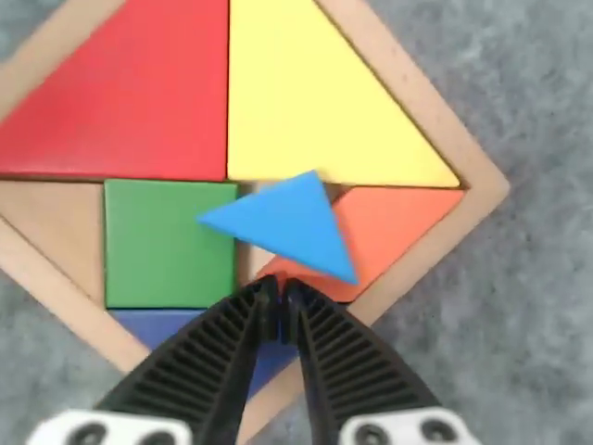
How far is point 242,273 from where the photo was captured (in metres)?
0.129

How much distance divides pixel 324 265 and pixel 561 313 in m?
0.089

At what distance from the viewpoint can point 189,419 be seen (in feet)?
0.258

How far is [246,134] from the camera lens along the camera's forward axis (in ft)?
0.390

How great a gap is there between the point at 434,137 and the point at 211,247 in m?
0.073

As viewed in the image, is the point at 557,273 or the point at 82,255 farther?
the point at 557,273

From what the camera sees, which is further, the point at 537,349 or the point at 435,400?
the point at 537,349

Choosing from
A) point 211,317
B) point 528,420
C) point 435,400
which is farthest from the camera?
point 528,420

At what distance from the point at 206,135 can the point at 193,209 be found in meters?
0.021

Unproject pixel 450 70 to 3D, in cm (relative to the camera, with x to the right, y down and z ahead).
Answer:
(4.9, -4.5, 13.0)

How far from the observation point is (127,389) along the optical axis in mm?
82

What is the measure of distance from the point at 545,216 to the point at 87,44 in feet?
0.484

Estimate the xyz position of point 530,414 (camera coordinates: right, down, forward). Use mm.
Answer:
(85, 70, 150)

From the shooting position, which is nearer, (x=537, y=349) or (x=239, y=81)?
(x=239, y=81)

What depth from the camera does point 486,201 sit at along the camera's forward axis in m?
0.130

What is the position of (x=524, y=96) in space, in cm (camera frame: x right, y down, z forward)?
(7.4, -3.8, 13.4)

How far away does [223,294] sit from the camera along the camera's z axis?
0.406ft

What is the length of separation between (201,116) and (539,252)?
0.387ft

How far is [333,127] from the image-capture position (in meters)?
0.122

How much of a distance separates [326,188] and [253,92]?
35 mm

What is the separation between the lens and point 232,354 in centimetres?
9.6

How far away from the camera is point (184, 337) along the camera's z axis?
0.315 ft

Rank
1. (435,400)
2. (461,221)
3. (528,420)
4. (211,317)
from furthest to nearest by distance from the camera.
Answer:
(528,420) > (461,221) > (211,317) > (435,400)
